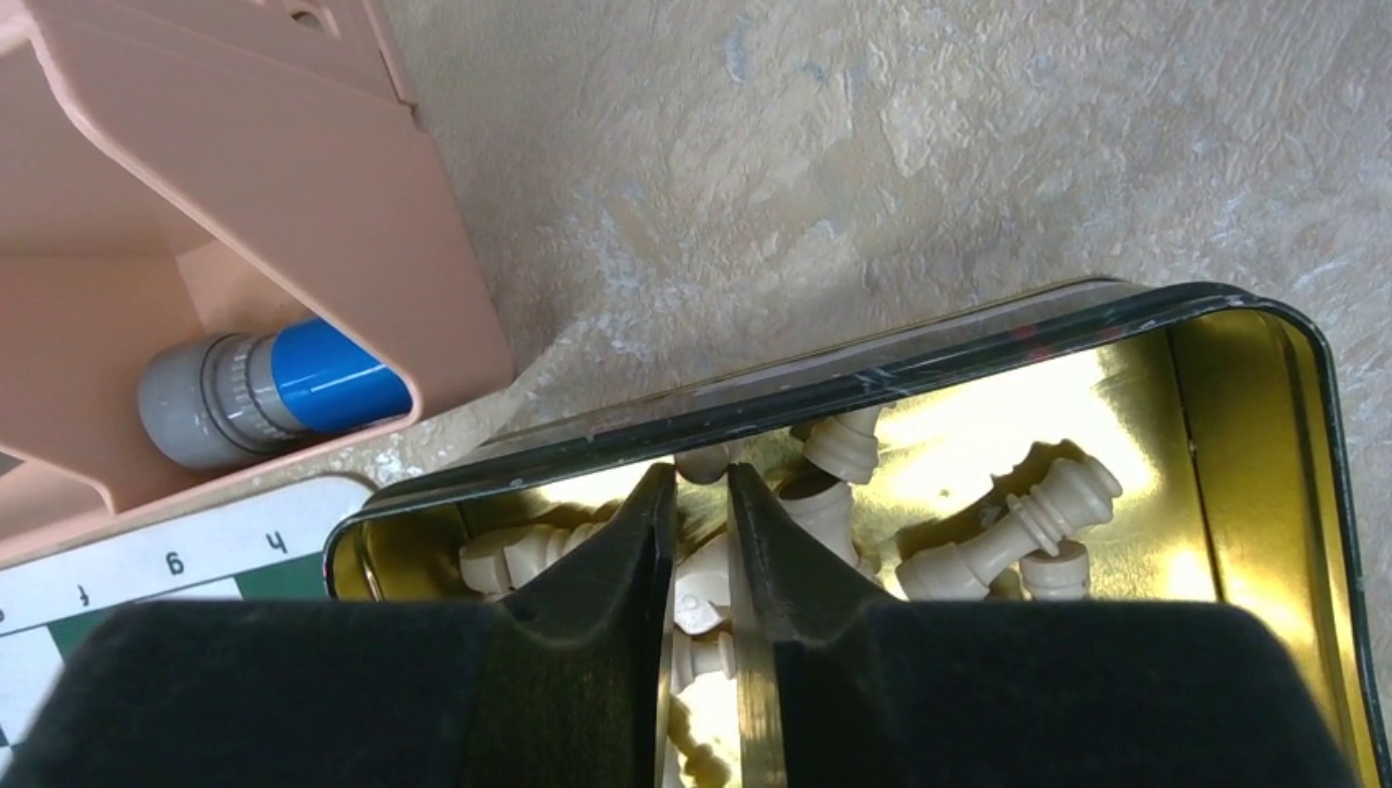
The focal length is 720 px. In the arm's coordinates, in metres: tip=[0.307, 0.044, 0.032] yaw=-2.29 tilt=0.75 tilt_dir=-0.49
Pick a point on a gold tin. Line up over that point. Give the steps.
Gold tin: at (1172, 378)
Going straight down, the gripper lands at: (705, 473)
Offset right in the picture: about 0.096 m
Offset up in the picture: about 0.021 m
Picture right, in the arm's axes = (cos(yaw), sin(yaw)) = (cos(-2.29), sin(-2.29)) = (-0.659, -0.752)
Picture up, in the arm's axes = (-sin(yaw), cos(yaw)) = (0.752, -0.659)
Move = offset right * picture right + offset up * picture up = 0.096 * (-0.659, -0.752) + 0.021 * (0.752, -0.659) = (-0.047, -0.086) m
Target = tip + move = (0.307, 0.044) + (-0.047, -0.086) = (0.260, -0.042) m
Length of the move = sqrt((-0.047)^2 + (-0.086)^2) = 0.098 m
Already lined up (within 0.02 m)? 0.098 >= 0.02, so no
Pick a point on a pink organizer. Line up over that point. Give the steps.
Pink organizer: at (228, 201)
Going straight down, the gripper lands at: (705, 473)
Offset right in the picture: about -0.060 m
Offset up in the picture: about 0.053 m
Picture right, in the arm's axes = (cos(yaw), sin(yaw)) = (cos(-2.29), sin(-2.29)) = (-0.659, -0.752)
Picture up, in the arm's axes = (-sin(yaw), cos(yaw)) = (0.752, -0.659)
Move = offset right * picture right + offset up * picture up = -0.060 * (-0.659, -0.752) + 0.053 * (0.752, -0.659) = (0.079, 0.010) m
Target = tip + move = (0.307, 0.044) + (0.079, 0.010) = (0.386, 0.054) m
Length of the move = sqrt(0.079^2 + 0.010^2) = 0.080 m
Already lined up (within 0.02 m)? 0.080 >= 0.02, so no
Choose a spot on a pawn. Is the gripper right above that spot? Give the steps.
Pawn: at (949, 573)
Going straight down, the gripper lands at: (705, 473)
Offset right in the picture: about 0.052 m
Offset up in the picture: about -0.020 m
Picture right, in the arm's axes = (cos(yaw), sin(yaw)) = (cos(-2.29), sin(-2.29)) = (-0.659, -0.752)
Picture up, in the arm's axes = (-sin(yaw), cos(yaw)) = (0.752, -0.659)
Move = offset right * picture right + offset up * picture up = 0.052 * (-0.659, -0.752) + (-0.020) * (0.752, -0.659) = (-0.049, -0.026) m
Target = tip + move = (0.307, 0.044) + (-0.049, -0.026) = (0.258, 0.018) m
Length of the move = sqrt((-0.049)^2 + (-0.026)^2) = 0.055 m
Lined up (within 0.02 m)? 0.055 >= 0.02, so no
